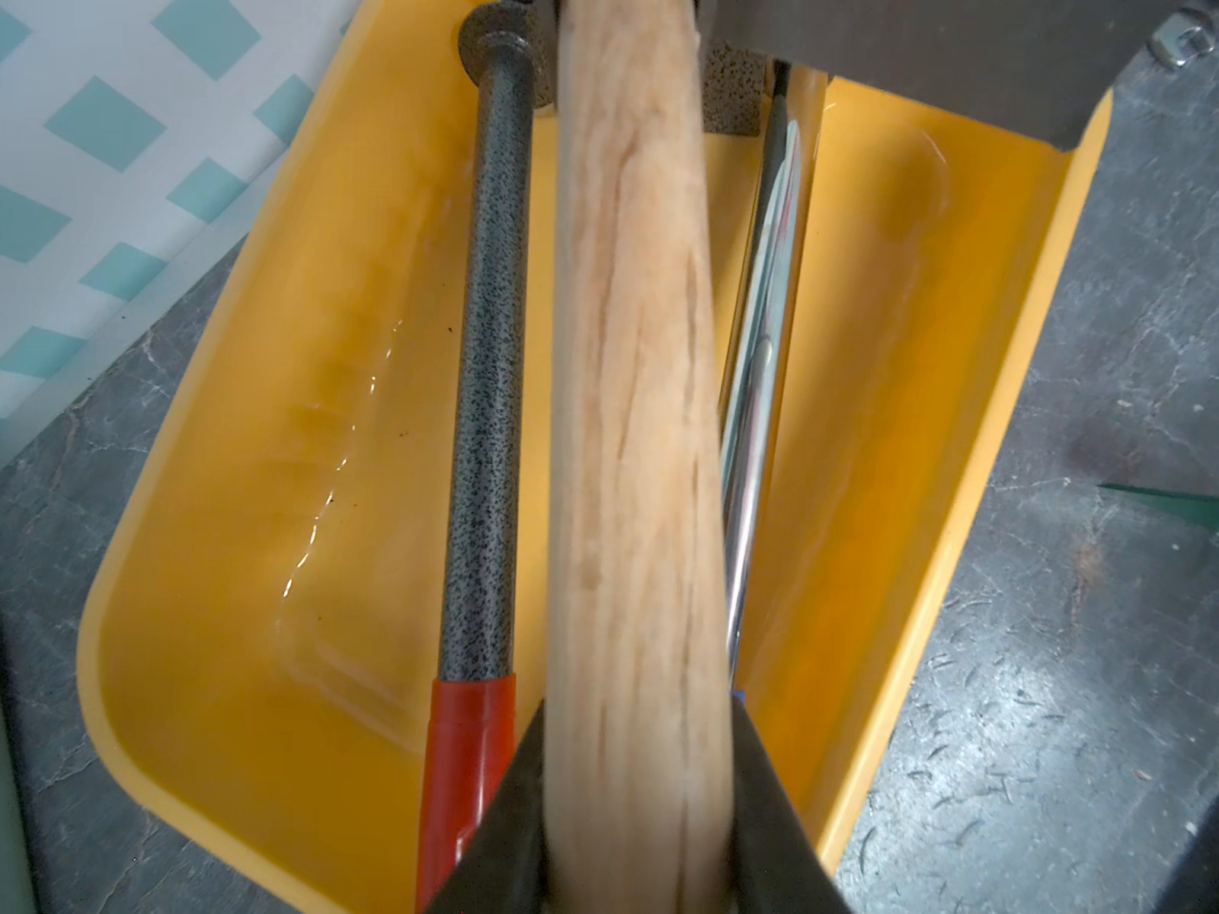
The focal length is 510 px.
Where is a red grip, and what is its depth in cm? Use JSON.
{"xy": [469, 731], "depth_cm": 14.3}
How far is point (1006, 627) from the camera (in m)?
0.22
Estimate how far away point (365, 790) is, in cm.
19.0
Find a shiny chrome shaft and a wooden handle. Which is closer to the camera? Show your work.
Shiny chrome shaft: at (779, 220), depth ≈ 19.4 cm
Wooden handle: at (637, 731), depth ≈ 6.0 cm
Comparison: 6.0 < 19.4
Closer: wooden handle
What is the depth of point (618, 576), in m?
0.06
